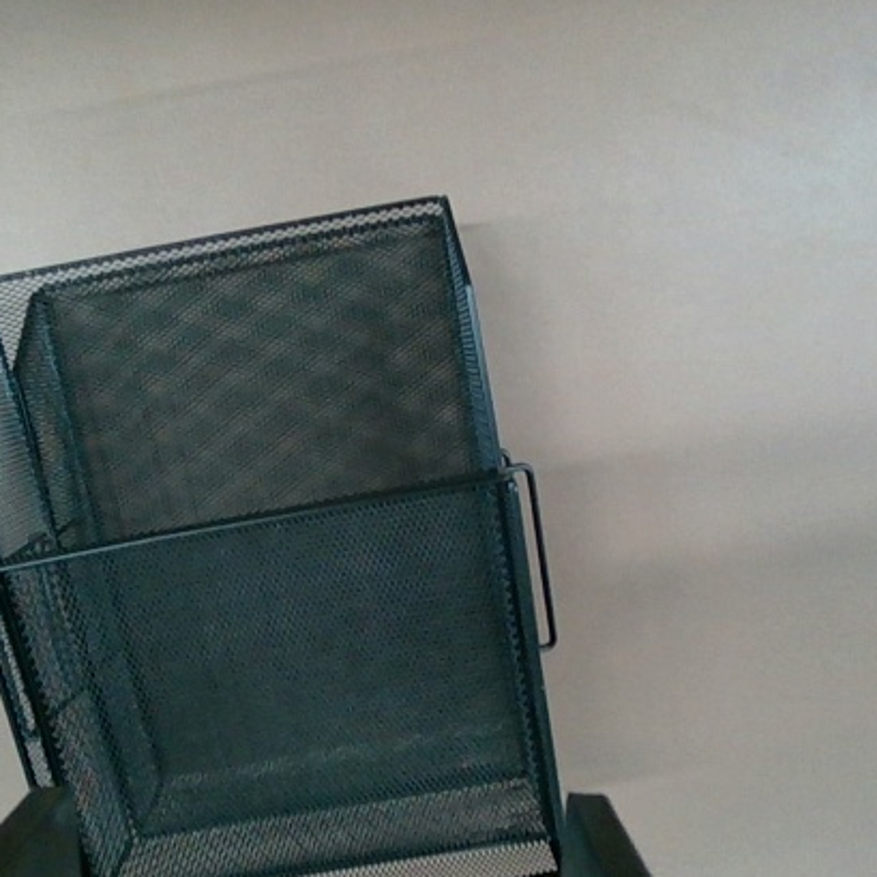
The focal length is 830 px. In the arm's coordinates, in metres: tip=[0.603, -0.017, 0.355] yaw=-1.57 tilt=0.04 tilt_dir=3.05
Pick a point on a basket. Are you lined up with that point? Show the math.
Basket: at (256, 584)
Going straight down, the gripper lands at: (362, 516)
Offset right in the picture ≈ -0.067 m
Offset up in the picture ≈ -0.043 m
Picture right, in the arm's axes = (cos(yaw), sin(yaw)) = (cos(-1.57), sin(-1.57)) = (0.001, -1.000)
Picture up, in the arm's axes = (-sin(yaw), cos(yaw)) = (1.000, 0.001)
Move = offset right * picture right + offset up * picture up = -0.067 * (0.001, -1.000) + (-0.043) * (1.000, 0.001) = (-0.043, 0.067) m
Target = tip + move = (0.603, -0.017) + (-0.043, 0.067) = (0.560, 0.050) m
Length of the move = sqrt((-0.043)^2 + 0.067^2) = 0.080 m
Lined up (within 0.02 m)? 0.080 >= 0.02, so no
